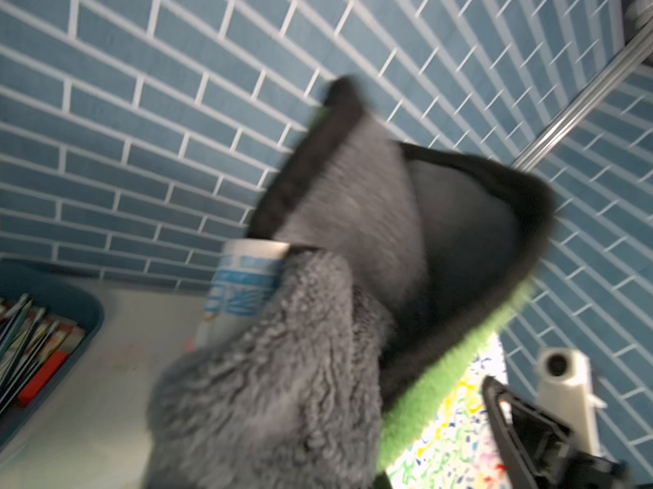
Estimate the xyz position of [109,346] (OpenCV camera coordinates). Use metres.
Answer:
(-0.342, 0.151, 0.442)

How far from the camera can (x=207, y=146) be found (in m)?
0.418

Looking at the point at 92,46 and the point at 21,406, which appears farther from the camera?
the point at 21,406

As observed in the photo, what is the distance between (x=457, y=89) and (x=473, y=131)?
4.78 inches

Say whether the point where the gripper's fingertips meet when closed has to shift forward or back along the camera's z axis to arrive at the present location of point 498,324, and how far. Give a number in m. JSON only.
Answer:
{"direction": "back", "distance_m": 0.028}

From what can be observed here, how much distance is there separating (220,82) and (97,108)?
0.141m

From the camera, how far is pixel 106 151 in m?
0.373

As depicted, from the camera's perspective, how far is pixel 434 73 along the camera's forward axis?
47.1 cm

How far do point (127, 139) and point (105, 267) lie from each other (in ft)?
0.773

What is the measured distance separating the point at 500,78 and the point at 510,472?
603mm

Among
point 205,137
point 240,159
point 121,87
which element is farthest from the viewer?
point 240,159

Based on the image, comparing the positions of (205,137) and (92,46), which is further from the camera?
(205,137)

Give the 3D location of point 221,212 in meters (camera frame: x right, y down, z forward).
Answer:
(-0.188, -0.051, 0.506)

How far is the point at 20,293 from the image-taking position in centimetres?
41.4

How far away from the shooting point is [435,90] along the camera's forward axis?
49.3cm

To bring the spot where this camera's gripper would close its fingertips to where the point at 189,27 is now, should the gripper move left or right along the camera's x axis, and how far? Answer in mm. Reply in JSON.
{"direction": "left", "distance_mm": 155}

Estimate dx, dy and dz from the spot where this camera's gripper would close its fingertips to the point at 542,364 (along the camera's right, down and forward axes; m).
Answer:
(0.200, 0.052, 0.151)

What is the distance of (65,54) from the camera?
11.82 inches

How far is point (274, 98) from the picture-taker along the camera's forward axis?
408 millimetres

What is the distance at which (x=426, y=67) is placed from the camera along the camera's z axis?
1.510 ft

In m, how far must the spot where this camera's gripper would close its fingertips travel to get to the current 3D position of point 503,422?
0.158

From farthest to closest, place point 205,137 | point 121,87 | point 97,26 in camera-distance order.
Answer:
point 205,137
point 121,87
point 97,26

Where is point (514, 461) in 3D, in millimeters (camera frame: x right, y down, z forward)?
(124, 134, 168)

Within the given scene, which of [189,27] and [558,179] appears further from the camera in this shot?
[558,179]

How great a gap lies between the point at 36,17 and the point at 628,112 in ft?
3.177

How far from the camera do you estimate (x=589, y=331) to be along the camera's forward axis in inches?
21.29

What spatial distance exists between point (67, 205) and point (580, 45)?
93.4cm
